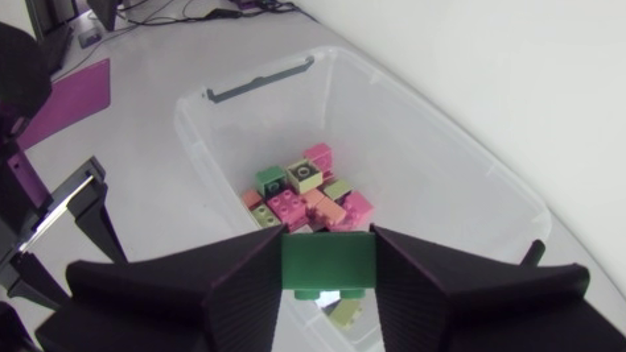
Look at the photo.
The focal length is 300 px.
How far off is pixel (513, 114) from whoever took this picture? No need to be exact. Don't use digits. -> Four hundred nine millimetres.
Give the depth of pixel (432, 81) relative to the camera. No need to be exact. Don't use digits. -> Five hundred thirty-two millimetres.
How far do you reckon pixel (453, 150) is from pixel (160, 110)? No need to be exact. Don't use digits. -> Four hundred eighty-seven millimetres.
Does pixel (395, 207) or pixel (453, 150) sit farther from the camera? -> Pixel (395, 207).
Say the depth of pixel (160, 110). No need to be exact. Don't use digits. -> Four hundred ninety-three millimetres.
